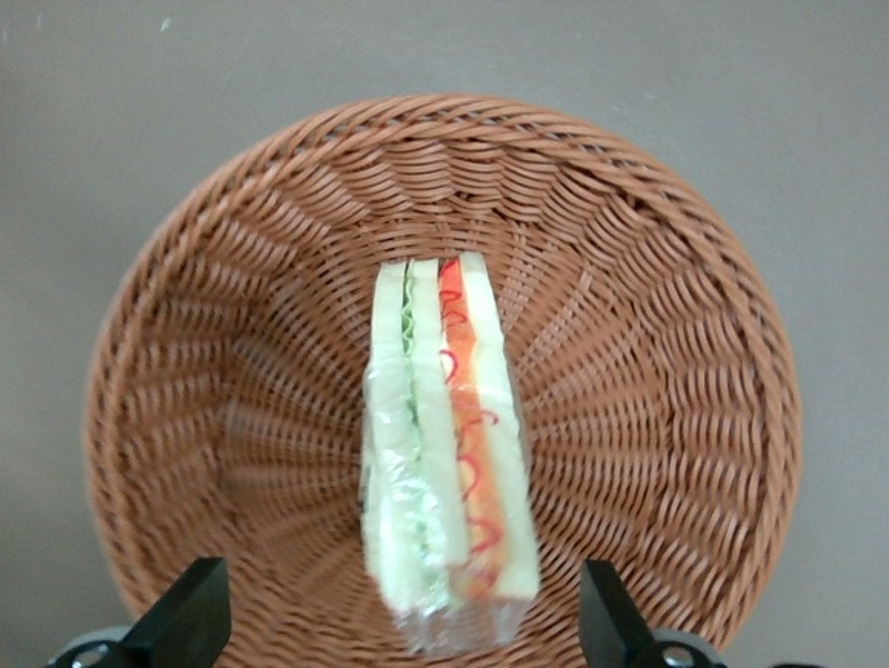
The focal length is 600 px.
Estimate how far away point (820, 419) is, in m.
0.297
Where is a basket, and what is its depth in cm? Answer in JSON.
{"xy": [694, 310], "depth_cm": 25.2}
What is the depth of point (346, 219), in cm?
26.7
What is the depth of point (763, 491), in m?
0.250
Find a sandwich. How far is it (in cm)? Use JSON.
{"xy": [442, 464], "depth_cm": 19.4}
